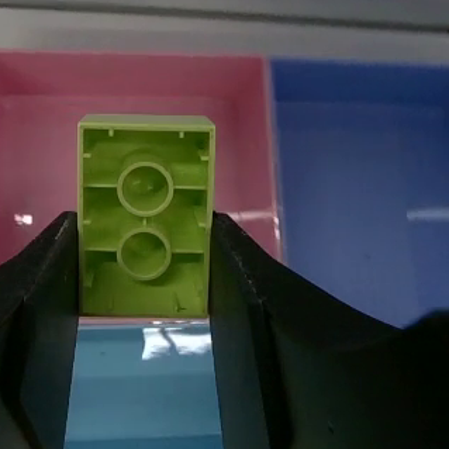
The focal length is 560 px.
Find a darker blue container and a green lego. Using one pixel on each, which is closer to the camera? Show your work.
Darker blue container: at (418, 201), depth ≈ 38.4 cm
Green lego: at (145, 166), depth ≈ 12.8 cm
Comparison: 12.8 < 38.4
Closer: green lego
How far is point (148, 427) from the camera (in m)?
0.333
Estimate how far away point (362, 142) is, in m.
0.392
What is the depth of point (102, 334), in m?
0.343
